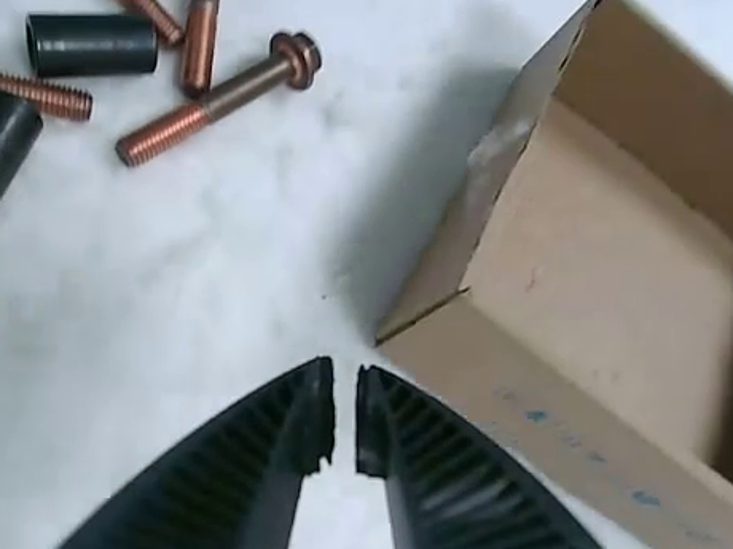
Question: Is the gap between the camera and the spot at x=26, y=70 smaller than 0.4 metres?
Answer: yep

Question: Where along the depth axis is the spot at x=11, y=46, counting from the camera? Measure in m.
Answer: about 0.203 metres

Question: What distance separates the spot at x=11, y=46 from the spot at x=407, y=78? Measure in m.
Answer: about 0.129 metres

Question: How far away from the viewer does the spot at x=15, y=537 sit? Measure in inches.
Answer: about 6.5 inches

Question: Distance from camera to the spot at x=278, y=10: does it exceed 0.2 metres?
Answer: yep

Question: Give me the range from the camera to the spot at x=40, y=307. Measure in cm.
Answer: about 18.3 centimetres

